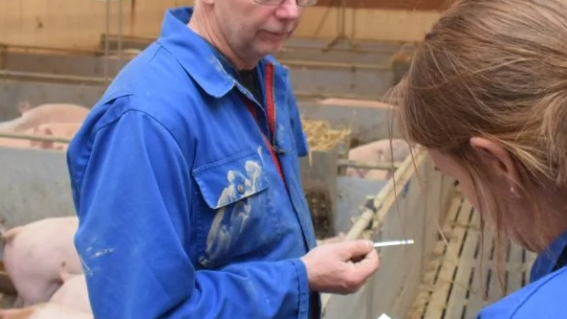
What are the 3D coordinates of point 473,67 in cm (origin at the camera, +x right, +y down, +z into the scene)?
(21, -10, 96)

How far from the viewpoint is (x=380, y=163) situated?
5.47m

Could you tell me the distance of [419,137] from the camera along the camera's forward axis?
1047 mm

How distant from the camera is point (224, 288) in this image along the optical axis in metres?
1.46

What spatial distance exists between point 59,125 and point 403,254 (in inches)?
120

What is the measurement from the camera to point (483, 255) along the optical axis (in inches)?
55.4

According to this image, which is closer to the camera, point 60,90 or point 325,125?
point 325,125

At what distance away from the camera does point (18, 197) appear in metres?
4.70

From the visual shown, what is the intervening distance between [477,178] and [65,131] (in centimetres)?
513

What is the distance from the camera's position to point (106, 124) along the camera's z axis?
4.75ft

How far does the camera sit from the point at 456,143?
1002mm

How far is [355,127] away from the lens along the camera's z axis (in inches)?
258

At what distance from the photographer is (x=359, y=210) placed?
14.2 ft

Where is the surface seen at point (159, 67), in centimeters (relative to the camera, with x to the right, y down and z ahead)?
(-21, -16, 154)

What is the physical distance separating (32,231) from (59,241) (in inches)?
6.4

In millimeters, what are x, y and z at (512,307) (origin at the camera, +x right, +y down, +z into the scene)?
(221, 143, 829)

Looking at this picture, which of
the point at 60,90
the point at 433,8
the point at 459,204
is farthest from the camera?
the point at 433,8

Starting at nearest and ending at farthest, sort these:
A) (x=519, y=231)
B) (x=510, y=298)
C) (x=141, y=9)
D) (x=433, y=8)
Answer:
(x=510, y=298) < (x=519, y=231) < (x=141, y=9) < (x=433, y=8)

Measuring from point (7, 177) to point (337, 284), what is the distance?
3482mm

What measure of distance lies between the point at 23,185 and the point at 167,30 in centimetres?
327

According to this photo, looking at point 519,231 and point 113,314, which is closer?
point 519,231

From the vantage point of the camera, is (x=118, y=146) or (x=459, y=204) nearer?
(x=118, y=146)

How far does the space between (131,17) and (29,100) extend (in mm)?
6226
